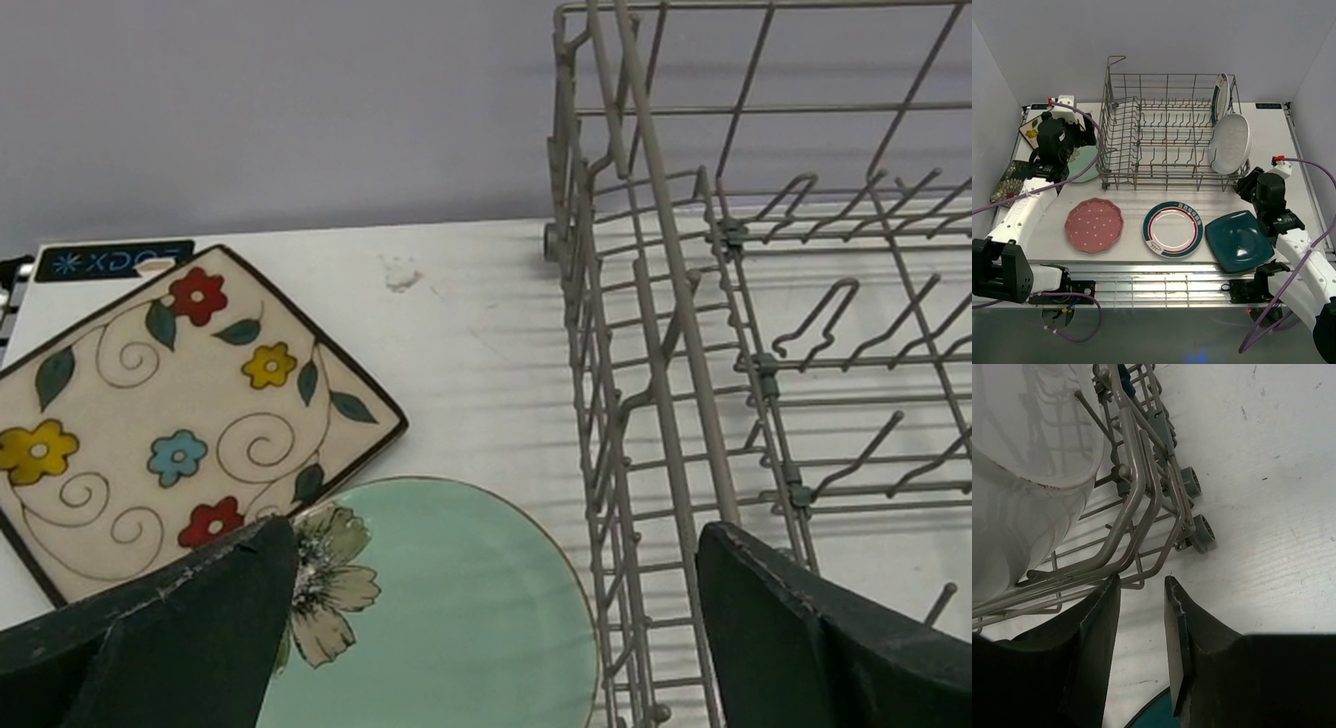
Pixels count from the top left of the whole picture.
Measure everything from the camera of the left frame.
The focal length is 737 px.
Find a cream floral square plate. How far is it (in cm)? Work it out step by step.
Pixel: (160, 409)
Opposite edges: (6, 535), (320, 332)
Size in the image = √((320 - 6)² + (535 - 332)²) = 374 px
Real size ≈ 21.4 cm
Depth = focal length × real size / size in the image = 737 × 21.4 / 374 = 42.2 cm
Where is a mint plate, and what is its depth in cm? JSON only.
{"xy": [422, 671], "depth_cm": 38.3}
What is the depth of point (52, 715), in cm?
7.5
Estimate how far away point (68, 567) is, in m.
0.404
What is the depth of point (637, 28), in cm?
42.2
